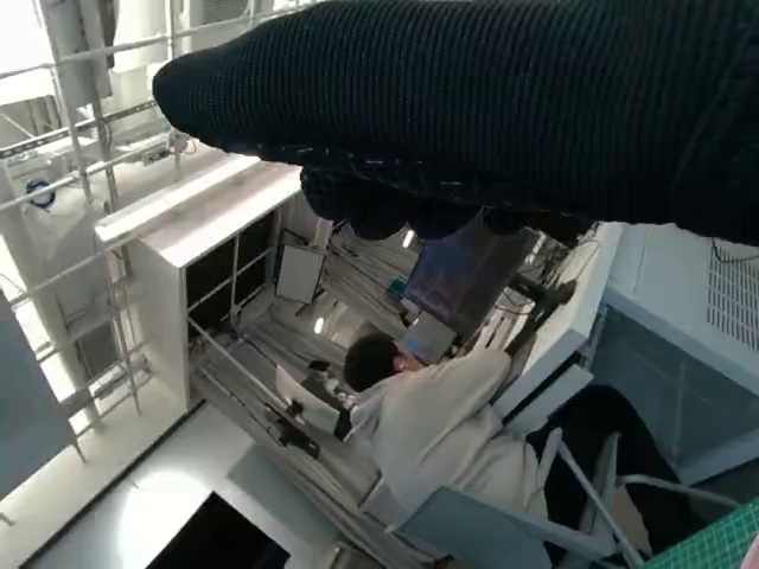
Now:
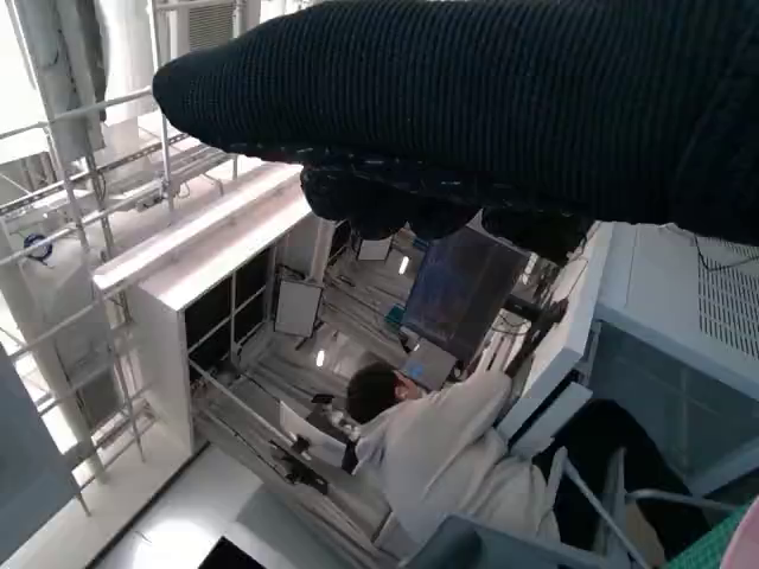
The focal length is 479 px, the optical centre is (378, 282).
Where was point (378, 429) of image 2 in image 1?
[373, 399]
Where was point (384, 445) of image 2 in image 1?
[379, 414]
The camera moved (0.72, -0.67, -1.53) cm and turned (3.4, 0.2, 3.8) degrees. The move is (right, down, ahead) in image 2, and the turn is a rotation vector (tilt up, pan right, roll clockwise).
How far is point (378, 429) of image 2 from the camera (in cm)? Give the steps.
Match in image 1: (373, 399)
Lens distortion: small
Corrected for the turn = (373, 399) rotated by (-3.4, -0.2, -3.8) degrees = (380, 430)
Disparity in x = 380 - 378 = 2 px, too small to triangulate
Depth ~ 120.5 cm
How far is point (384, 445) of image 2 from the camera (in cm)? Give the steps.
Match in image 1: (379, 414)
Lens distortion: small
Corrected for the turn = (379, 414) rotated by (-3.4, -0.2, -3.8) degrees = (387, 445)
Disparity in x = 387 - 384 = 3 px, too small to triangulate
Depth ~ 118.6 cm
